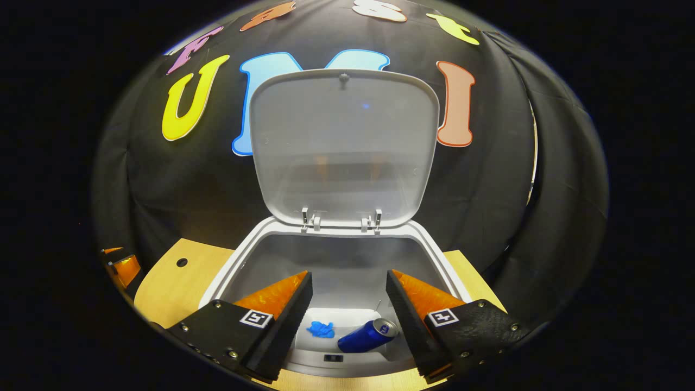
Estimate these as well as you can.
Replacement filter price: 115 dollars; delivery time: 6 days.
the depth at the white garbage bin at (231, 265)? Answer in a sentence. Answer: I'd estimate 12.8 cm.
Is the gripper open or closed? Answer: The gripper is open.
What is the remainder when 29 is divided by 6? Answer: The remainder is 5.
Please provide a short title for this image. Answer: Gripper Above an Open White Bin
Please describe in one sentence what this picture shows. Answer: A robotic gripper is positioned over a white container with its lid raised, holding a blue can and a small crumpled blue item, with colourful letters on a black backdrop behind it.
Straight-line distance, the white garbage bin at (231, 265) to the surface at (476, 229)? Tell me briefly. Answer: Roughly 69.5 cm.
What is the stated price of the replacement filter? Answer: 115 dollars
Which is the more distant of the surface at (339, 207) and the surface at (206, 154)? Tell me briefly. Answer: the surface at (206, 154)
